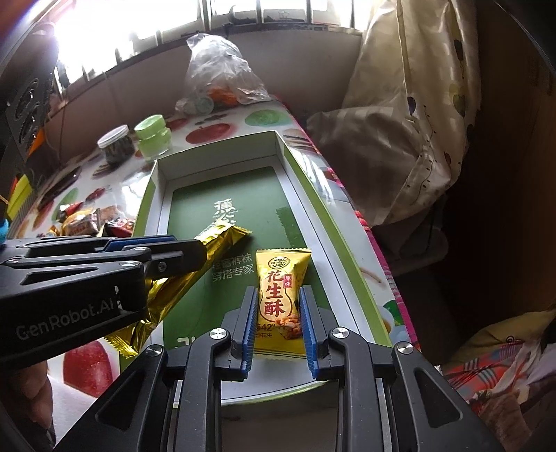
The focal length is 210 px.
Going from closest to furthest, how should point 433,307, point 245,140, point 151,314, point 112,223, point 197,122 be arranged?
point 151,314, point 112,223, point 245,140, point 197,122, point 433,307

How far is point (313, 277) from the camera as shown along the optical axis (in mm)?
149

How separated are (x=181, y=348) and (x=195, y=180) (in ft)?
0.669

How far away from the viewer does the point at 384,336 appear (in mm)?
88

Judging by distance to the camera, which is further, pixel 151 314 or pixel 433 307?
pixel 433 307

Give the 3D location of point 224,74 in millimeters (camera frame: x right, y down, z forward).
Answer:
(-108, -330, 333)

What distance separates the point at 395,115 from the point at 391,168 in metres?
0.139

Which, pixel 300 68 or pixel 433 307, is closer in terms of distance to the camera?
pixel 300 68

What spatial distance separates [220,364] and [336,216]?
0.159 metres

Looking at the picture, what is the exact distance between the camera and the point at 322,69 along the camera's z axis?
0.471m

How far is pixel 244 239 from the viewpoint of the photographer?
17.5 centimetres

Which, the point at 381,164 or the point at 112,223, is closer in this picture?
the point at 112,223

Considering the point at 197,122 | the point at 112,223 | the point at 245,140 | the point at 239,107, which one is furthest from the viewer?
the point at 239,107

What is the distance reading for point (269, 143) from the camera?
0.784 feet

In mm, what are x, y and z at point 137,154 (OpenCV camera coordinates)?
(-271, -158, 326)

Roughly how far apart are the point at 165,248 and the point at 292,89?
606mm

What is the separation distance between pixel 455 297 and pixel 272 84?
95.2 cm

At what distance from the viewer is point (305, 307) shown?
0.331 ft

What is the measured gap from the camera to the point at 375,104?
18.78 inches

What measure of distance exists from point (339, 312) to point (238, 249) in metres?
0.091

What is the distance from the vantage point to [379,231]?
49.9 centimetres

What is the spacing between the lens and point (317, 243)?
166mm

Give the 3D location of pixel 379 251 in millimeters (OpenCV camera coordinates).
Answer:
(86, 12, 164)
